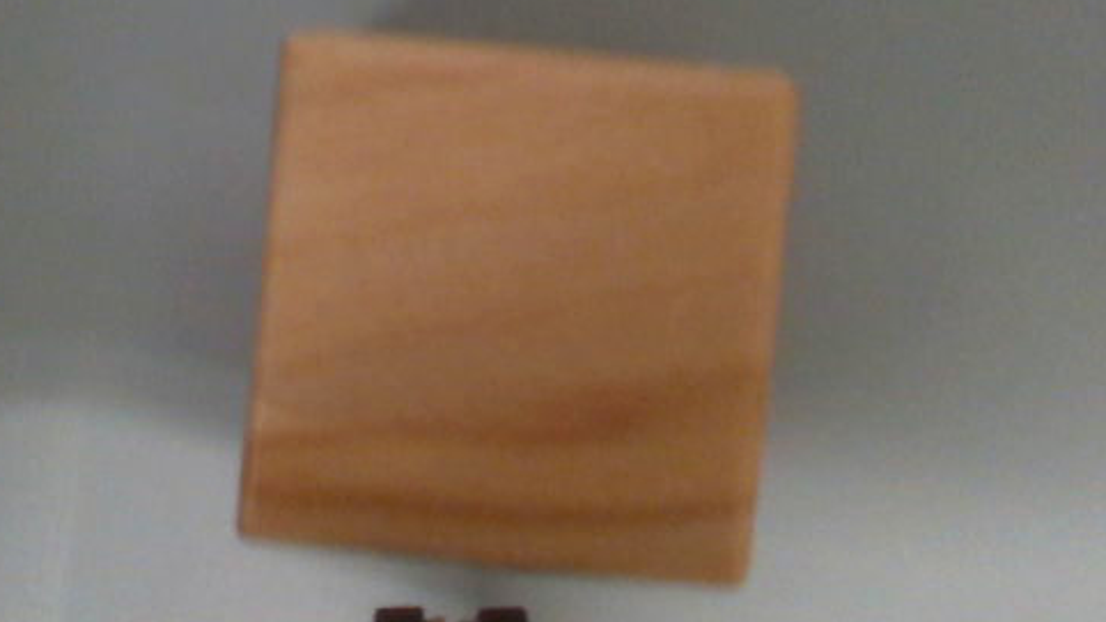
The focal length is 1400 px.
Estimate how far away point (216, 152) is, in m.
0.159
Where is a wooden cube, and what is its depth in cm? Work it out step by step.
Location: (524, 244)
Edges: (494, 562), (543, 50)
Apparent size = sqrt((543 - 494)^2 + (562 - 50)^2) = 514 px
Real size ≈ 4.3 cm
Depth = focal length * real size / apparent size = 1400 * 4.3 / 514 = 11.7 cm
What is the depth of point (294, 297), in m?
0.118
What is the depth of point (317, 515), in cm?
11.9
